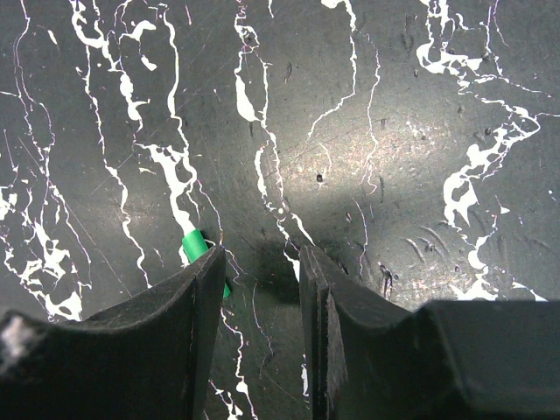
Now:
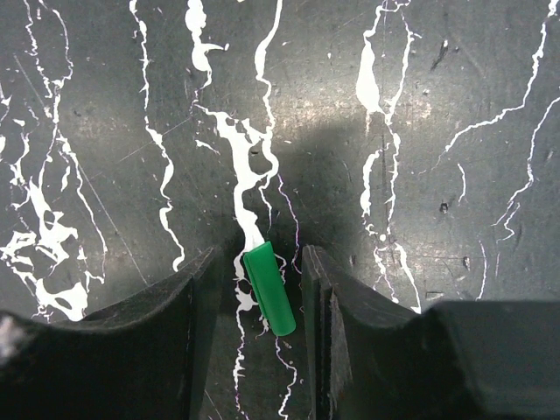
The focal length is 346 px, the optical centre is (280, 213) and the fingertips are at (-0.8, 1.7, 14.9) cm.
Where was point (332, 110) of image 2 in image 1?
[225, 126]
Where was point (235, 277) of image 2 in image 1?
[182, 264]
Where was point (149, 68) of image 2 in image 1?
[102, 126]
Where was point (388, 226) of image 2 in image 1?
[283, 201]
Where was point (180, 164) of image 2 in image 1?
[131, 187]
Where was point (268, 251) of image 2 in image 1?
[196, 236]
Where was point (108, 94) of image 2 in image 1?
[78, 149]
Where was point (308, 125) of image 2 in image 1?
[210, 140]
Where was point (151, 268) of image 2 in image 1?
[123, 269]
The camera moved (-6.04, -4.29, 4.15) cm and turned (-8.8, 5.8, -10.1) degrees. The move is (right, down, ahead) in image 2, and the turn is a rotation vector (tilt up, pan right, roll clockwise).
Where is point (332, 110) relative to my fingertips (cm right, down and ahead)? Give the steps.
Match in image 1: (225, 126)
Lens distortion: small
Without the rotation = (225, 126) rotated by (8.8, -5.8, 10.1) degrees = (207, 52)
Disparity in x = 207 - 332 = -125 px
Pixels from centre = 207 - 280 = -73 px
Depth = (focal length * move right - pixels from centre * move ahead) / disparity = (346 * (-6.04) - (-73) * 4.15) / (-125) = (-2089.84 - (-302.95)) / (-125) = -1786.89 / (-125) = 14.3 cm
Right of the camera = (x - centre x) * depth / focal length = (332 - 280) * 14.3 / 346 = 2.1 cm
Down from the camera = (y - centre y) * depth / focal length = (110 - 213) * 14.3 / 346 = -4.3 cm
From the fingertips = (right, down, depth) - fingertips = (2.1, -4.3, 14.3) - (-0.8, 1.7, 14.9) = (2.9, -6.0, -0.6) cm
If I closed now, would that point be between the fingertips? no
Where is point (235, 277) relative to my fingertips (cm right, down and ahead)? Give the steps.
Match in image 1: (182, 264)
Lens distortion: small
Without the rotation = (182, 264) rotated by (8.8, -5.8, 10.1) degrees = (141, 190)
Disparity in x = 141 - 235 = -94 px
Pixels from centre = 141 - 280 = -139 px
Depth = (focal length * move right - pixels from centre * move ahead) / disparity = (346 * (-6.04) - (-139) * 4.15) / (-94) = (-2089.84 - (-576.85)) / (-94) = -1512.99 / (-94) = 16.1 cm
Right of the camera = (x - centre x) * depth / focal length = (235 - 280) * 16.1 / 346 = -2.1 cm
Down from the camera = (y - centre y) * depth / focal length = (277 - 213) * 16.1 / 346 = 3.0 cm
From the fingertips = (right, down, depth) - fingertips = (-2.1, 3.0, 16.1) - (-0.8, 1.7, 14.9) = (-1.3, 1.3, 1.2) cm
If I closed now, would that point be between the fingertips? maybe
